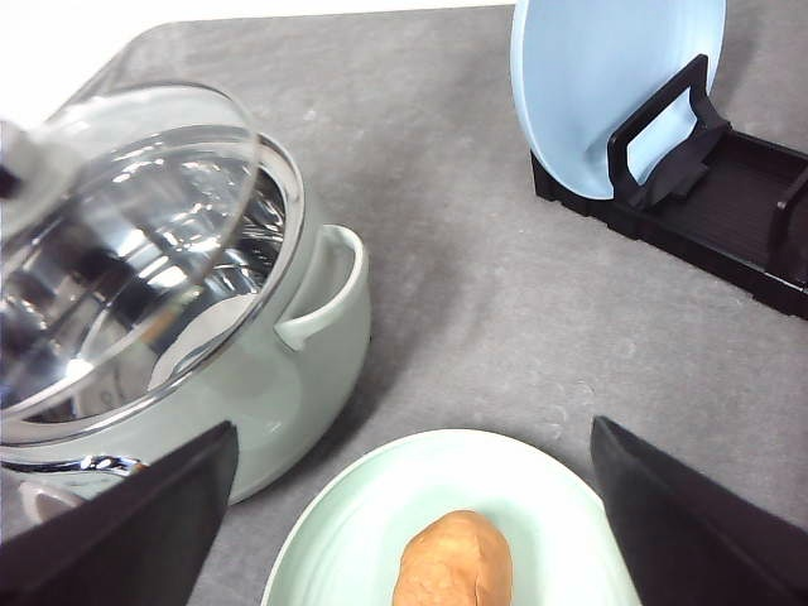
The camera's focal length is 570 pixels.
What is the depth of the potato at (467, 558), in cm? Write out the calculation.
Real span ≈ 5.4 cm
Edge pixels: (402, 558), (510, 558)
Apparent span = 510 − 402 = 108 px
Distance = focal length × real span ÷ apparent span = 570 × 5.4 ÷ 108 = 28.5 cm
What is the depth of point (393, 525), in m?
0.335
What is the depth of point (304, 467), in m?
0.380
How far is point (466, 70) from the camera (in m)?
0.609
